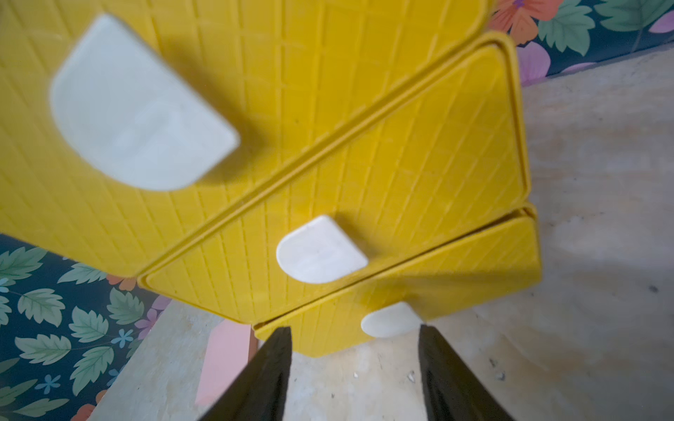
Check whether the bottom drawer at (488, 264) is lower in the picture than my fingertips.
no
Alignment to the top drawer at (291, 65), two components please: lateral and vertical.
2cm left, then 9cm up
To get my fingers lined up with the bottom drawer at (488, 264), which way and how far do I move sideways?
7cm right
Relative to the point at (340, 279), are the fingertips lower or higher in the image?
lower
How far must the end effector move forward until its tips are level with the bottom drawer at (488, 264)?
4cm
